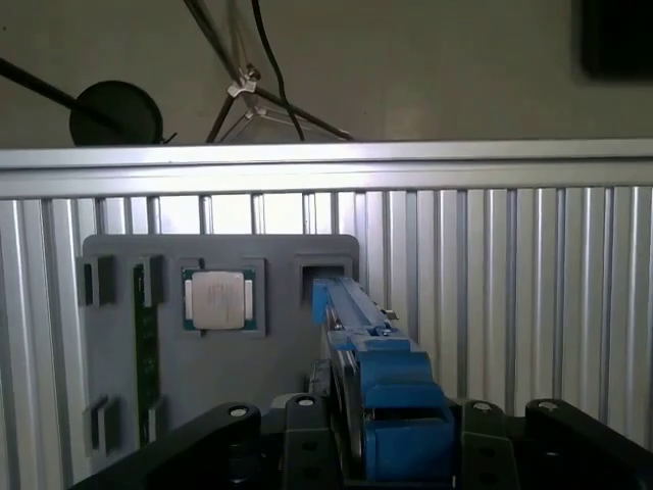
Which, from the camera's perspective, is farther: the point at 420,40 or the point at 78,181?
the point at 420,40

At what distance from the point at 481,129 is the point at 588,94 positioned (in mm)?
333

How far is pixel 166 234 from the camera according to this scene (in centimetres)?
30.3

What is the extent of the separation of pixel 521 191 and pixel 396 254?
0.112 m

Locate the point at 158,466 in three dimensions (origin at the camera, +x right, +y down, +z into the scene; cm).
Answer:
(-3.3, 4.2, 7.6)

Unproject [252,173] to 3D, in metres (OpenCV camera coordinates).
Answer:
(-0.058, -0.057, 0.305)

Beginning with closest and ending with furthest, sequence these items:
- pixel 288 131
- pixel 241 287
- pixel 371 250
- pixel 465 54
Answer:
pixel 241 287
pixel 371 250
pixel 288 131
pixel 465 54

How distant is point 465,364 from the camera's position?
322 mm

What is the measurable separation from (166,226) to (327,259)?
0.128 metres

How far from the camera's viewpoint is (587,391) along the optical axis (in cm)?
32.7

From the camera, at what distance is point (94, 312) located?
30.0 cm

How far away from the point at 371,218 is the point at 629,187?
210 mm

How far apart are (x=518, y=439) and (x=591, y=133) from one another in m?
1.329

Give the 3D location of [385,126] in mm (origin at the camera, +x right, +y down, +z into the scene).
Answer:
(159, -340, 1119)

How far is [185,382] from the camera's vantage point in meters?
0.306

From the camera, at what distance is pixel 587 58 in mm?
1126

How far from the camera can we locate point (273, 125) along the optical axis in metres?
1.039

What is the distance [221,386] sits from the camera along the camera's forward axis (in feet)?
1.007

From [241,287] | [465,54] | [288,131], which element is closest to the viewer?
[241,287]

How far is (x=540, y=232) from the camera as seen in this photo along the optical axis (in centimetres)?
31.8

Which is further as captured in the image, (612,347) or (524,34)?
(524,34)

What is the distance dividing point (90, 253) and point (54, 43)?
110.5cm

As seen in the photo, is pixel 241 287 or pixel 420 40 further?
pixel 420 40
